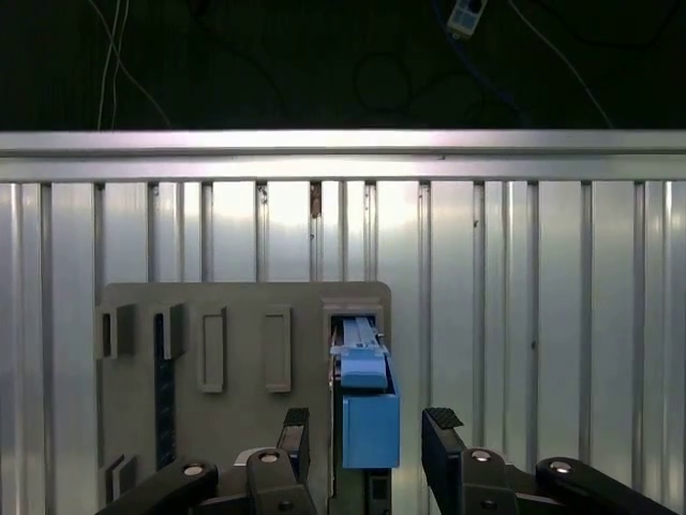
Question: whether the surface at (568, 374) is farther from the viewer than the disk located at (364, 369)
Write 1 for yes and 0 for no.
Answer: 1

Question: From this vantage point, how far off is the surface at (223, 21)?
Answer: Approximately 110 centimeters.

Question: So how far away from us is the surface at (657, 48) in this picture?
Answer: Its depth is about 111 centimeters.

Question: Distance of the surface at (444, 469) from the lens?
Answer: I'd say 13 centimeters.

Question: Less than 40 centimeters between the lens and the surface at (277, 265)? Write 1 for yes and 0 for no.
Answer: 1

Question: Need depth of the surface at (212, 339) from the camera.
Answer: About 29 centimeters.

